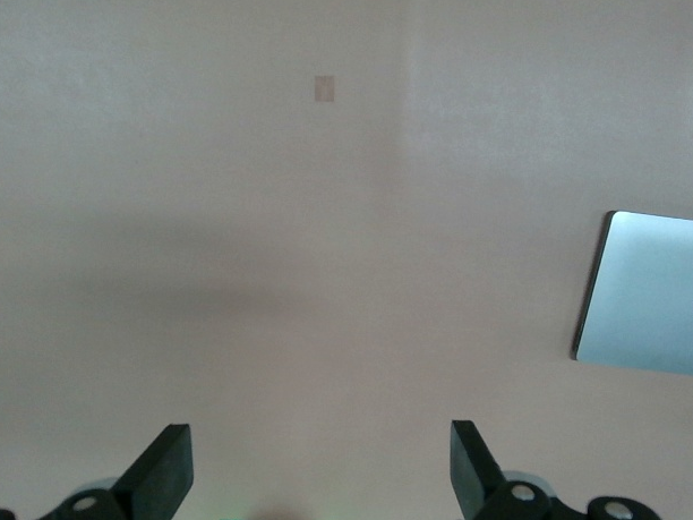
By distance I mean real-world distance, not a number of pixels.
Measure the straight-line distance from the spot at pixel [556, 27] to the spot at pixel [659, 114]. -> 168 mm
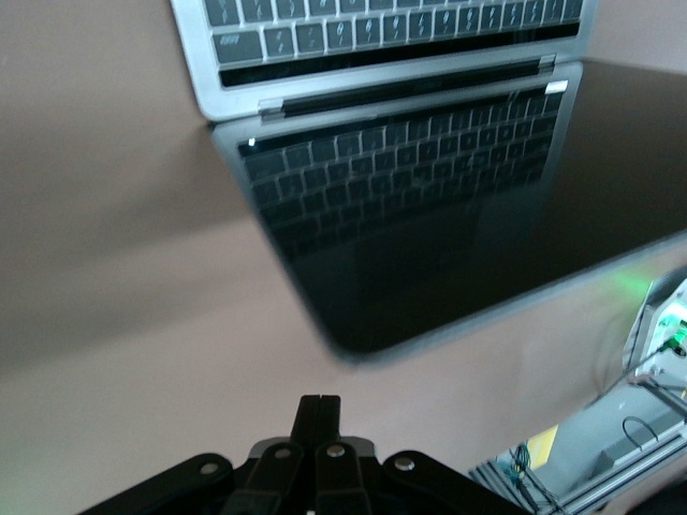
Measure the straight-line distance from the spot at pixel [396, 273] to the spot at pixel [43, 246]. -> 229 mm
